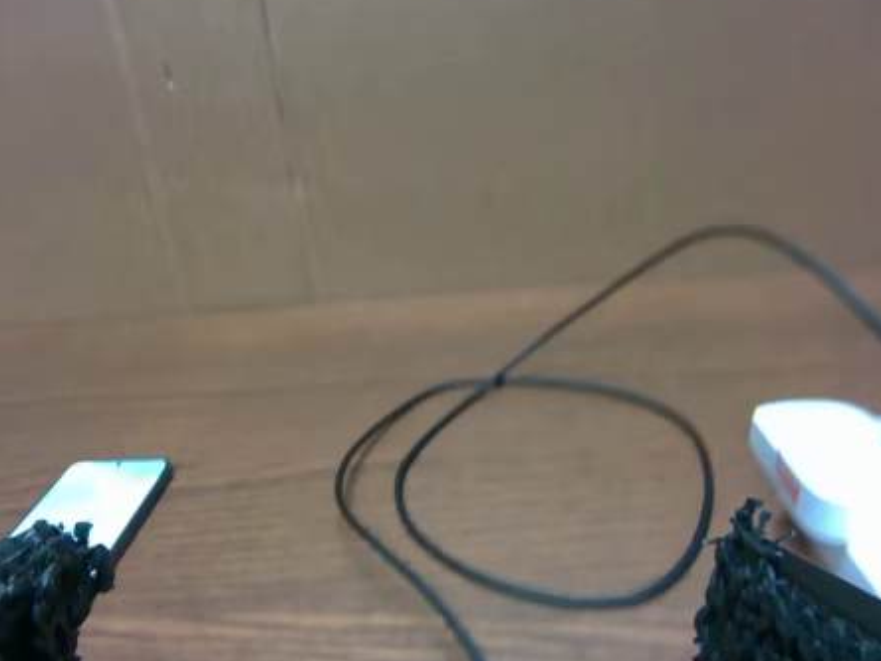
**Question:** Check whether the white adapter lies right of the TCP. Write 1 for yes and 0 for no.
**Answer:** 1

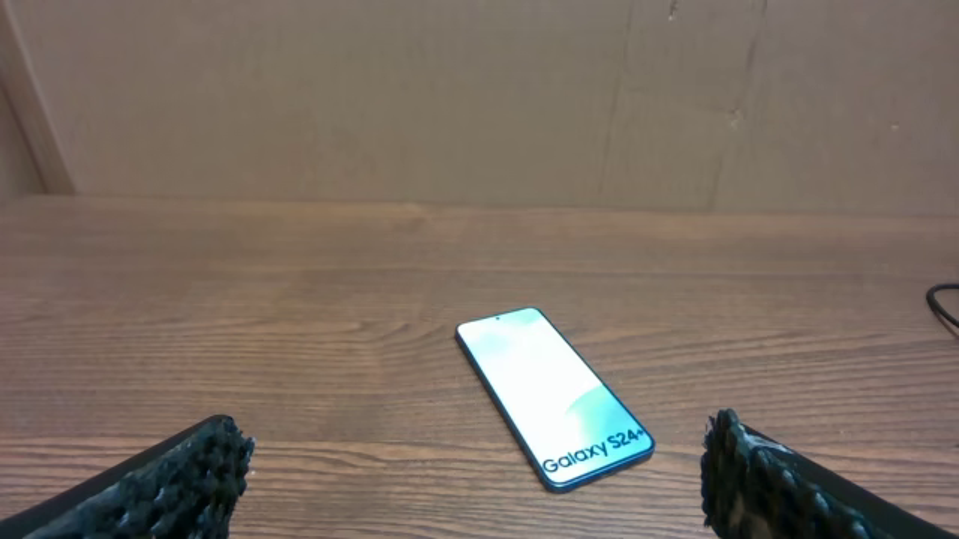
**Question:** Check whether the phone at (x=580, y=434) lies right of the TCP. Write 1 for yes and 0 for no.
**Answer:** 1

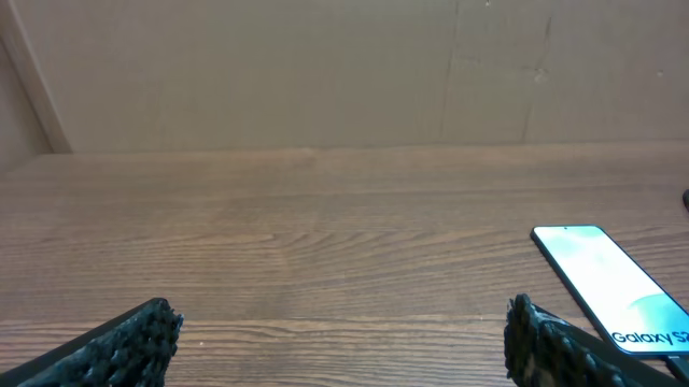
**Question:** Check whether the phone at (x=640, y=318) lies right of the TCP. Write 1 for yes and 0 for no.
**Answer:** 1

